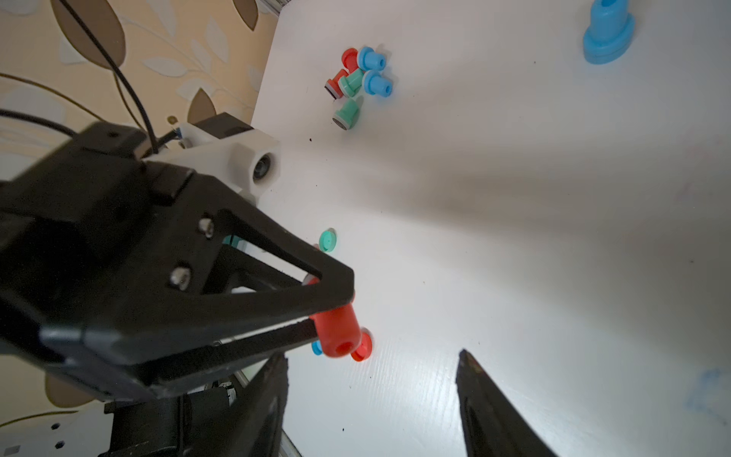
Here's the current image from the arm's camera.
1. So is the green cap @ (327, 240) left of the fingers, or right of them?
Left
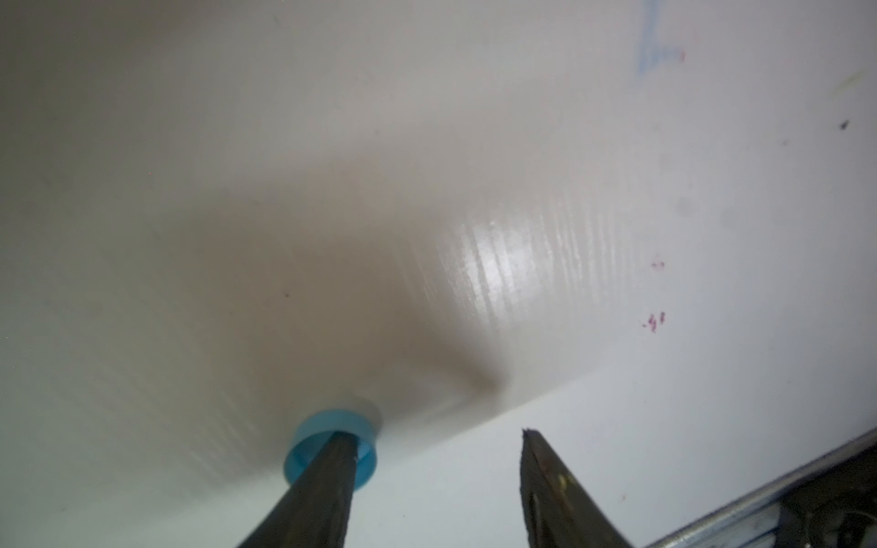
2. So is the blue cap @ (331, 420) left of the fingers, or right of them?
Left
